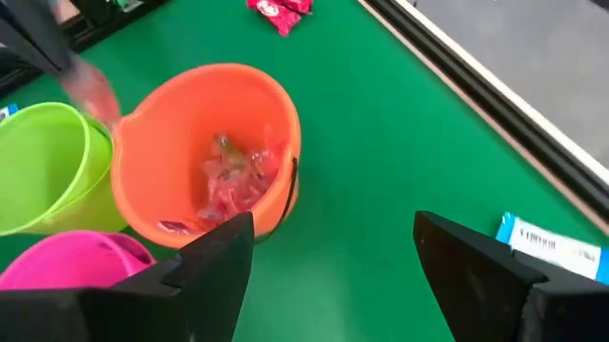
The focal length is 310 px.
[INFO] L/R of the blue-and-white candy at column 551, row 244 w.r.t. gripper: right
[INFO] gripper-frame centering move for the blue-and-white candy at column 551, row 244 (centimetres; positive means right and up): (22.2, -11.4)
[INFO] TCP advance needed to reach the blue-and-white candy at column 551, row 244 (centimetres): 15.8
